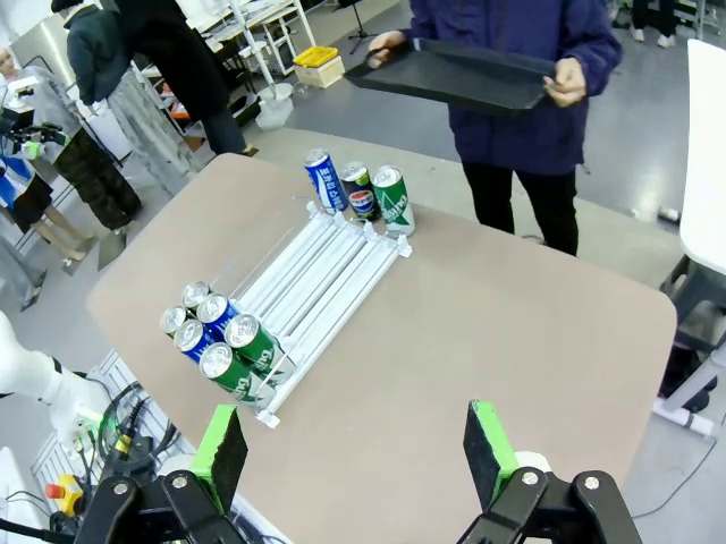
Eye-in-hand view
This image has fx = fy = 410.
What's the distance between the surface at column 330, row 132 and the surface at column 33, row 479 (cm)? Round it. roughly 257 centimetres
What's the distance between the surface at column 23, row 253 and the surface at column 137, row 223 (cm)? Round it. roughly 210 centimetres
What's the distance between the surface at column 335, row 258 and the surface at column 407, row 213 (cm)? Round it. roughly 16 centimetres
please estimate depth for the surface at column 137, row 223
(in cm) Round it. roughly 274 centimetres
